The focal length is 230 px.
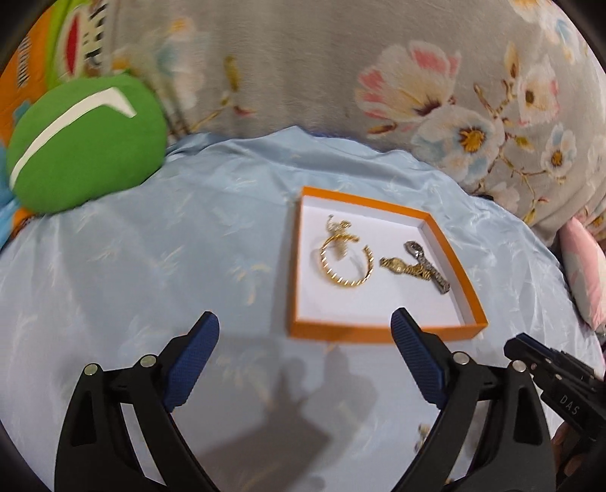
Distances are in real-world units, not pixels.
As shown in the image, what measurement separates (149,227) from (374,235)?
0.29 m

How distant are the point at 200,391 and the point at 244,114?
429 mm

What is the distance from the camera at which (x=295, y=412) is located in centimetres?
13.2

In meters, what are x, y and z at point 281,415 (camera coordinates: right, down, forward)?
(-0.015, 0.117, 0.128)

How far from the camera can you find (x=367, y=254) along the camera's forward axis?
24.8 cm

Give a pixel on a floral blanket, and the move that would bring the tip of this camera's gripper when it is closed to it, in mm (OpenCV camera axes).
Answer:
(379,75), offset (129, -322, 168)

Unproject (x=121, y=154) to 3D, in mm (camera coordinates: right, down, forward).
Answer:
(-298, -149, 272)

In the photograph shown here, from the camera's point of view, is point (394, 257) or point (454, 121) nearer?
point (394, 257)

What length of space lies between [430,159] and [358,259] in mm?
320

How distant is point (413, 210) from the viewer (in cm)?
32.8

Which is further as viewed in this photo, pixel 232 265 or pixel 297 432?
pixel 232 265

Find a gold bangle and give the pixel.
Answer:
(347,265)

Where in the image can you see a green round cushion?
(82, 139)

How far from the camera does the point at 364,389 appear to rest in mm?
152

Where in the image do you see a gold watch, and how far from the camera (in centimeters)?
(401, 265), 26.2 centimeters

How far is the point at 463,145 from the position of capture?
1.189 ft

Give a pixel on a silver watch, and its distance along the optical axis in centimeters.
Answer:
(427, 265), 27.1 centimeters

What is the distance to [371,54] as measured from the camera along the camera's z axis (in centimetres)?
27.1

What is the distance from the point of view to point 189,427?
105 millimetres

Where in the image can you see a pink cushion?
(584,265)

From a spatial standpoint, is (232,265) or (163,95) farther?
(163,95)

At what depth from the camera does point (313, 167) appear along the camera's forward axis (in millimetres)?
378
